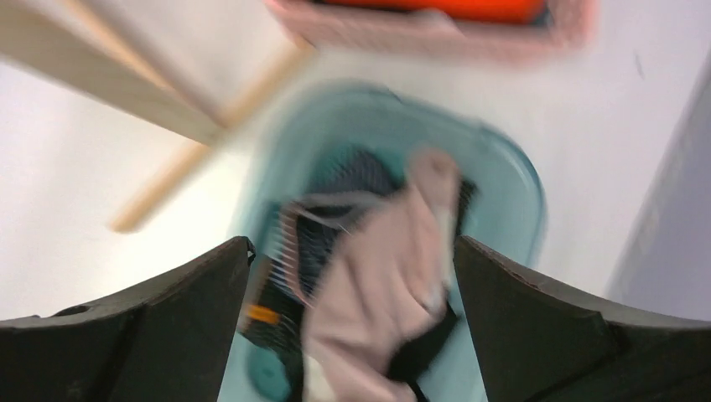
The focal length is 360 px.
| more remote of pixel (205, 180) and pixel (256, 294) | pixel (205, 180) |
| foreground pick, pixel (371, 347) vs pixel (555, 213) | pixel (371, 347) |
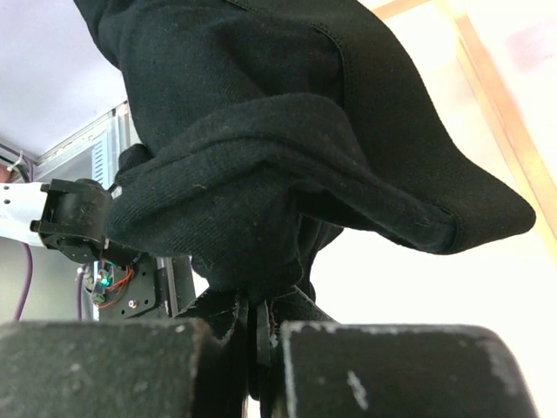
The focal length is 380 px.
| more remote of pixel (389, 277) and pixel (512, 325) | pixel (389, 277) |
| foreground pick, pixel (296, 62) vs pixel (513, 260) | pixel (296, 62) |
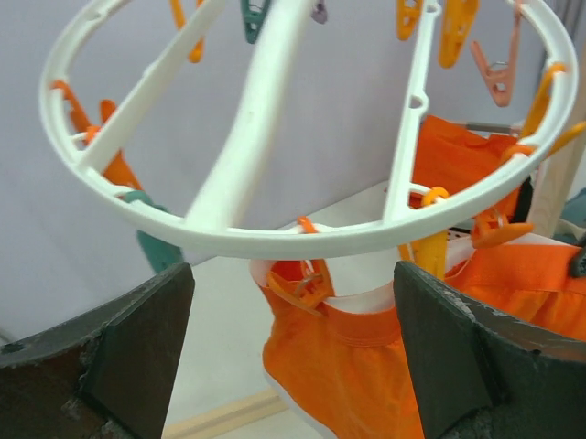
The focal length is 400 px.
| foreground pick, pixel (184, 389) vs pixel (483, 358) | pixel (483, 358) |
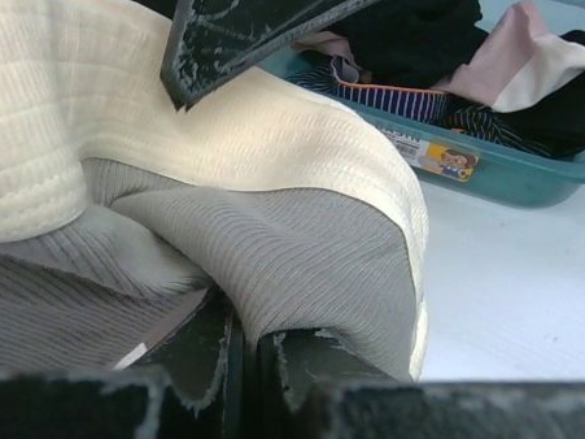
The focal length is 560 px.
| foreground pick, pixel (258, 142) vs pixel (321, 61) | pixel (258, 142) |
